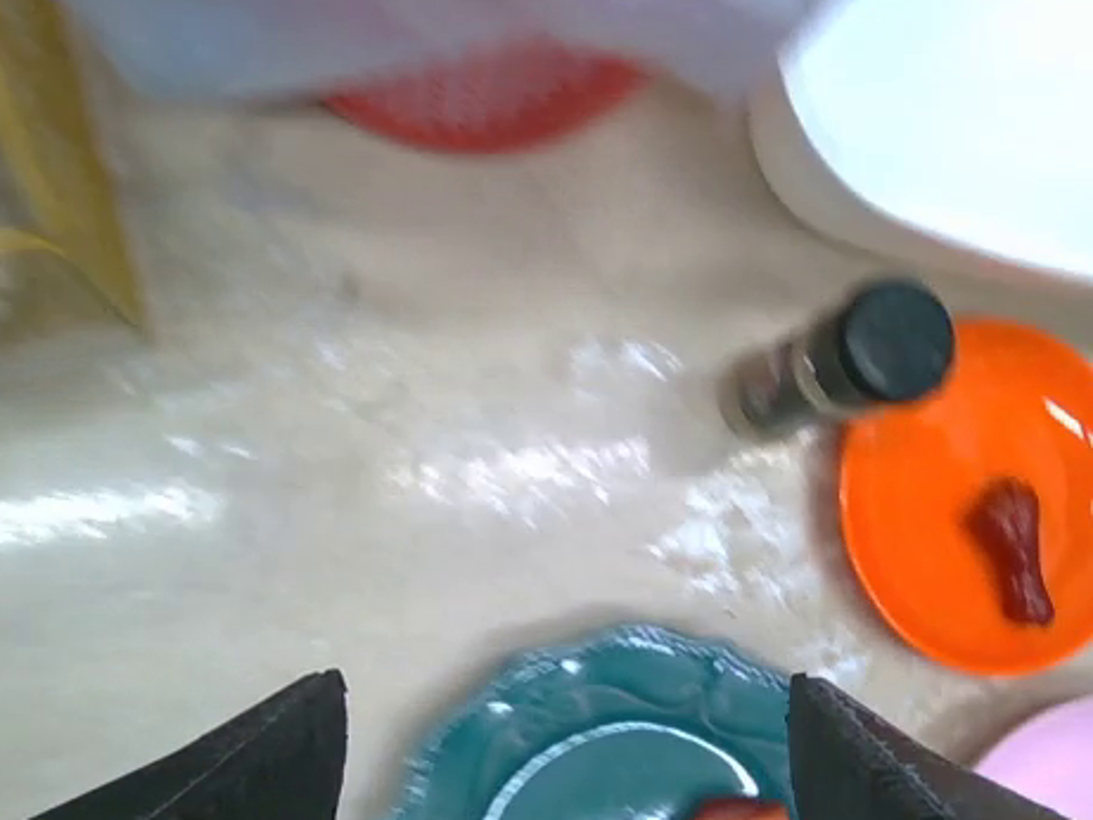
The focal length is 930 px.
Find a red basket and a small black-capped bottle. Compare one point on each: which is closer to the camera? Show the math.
Red basket: at (518, 95), depth ≈ 32.9 cm
Small black-capped bottle: at (880, 354), depth ≈ 27.8 cm
Depths: 27.8 < 32.9
Closer to the camera: small black-capped bottle
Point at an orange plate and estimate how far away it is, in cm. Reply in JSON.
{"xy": [1023, 413], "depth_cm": 40.5}
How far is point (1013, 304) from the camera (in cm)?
41.6
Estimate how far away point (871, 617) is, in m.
0.391
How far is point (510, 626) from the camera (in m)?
0.353
